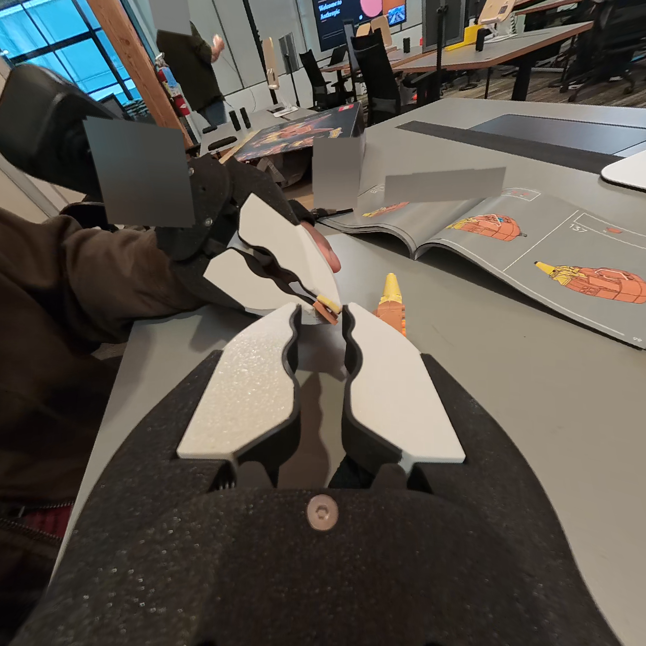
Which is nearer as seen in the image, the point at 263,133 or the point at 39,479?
the point at 39,479

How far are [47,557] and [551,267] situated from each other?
448mm

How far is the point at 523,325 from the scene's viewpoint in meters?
0.20

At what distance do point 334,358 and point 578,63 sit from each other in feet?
14.51

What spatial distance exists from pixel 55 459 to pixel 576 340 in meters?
0.43

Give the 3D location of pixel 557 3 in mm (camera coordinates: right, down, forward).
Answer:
(2497, -3395, 2883)

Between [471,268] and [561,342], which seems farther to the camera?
[471,268]

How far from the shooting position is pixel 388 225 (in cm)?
29.2

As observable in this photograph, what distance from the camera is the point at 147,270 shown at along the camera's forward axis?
0.898 feet

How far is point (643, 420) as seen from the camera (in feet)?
0.47

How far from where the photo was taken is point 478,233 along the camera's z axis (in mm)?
244

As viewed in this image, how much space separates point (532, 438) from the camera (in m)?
0.15

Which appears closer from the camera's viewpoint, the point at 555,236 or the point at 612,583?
the point at 612,583

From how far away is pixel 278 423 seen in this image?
0.07 metres

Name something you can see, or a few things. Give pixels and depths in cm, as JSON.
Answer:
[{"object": "open instruction booklet", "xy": [524, 262], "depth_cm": 22.3}, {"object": "lego box", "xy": [297, 140], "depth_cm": 46.2}, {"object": "yellow cone", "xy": [391, 295], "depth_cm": 20.5}]

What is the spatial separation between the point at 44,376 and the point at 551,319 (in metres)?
0.45

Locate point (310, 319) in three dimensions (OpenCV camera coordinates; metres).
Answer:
(-0.007, -0.002, 0.157)

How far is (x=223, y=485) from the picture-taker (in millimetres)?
62
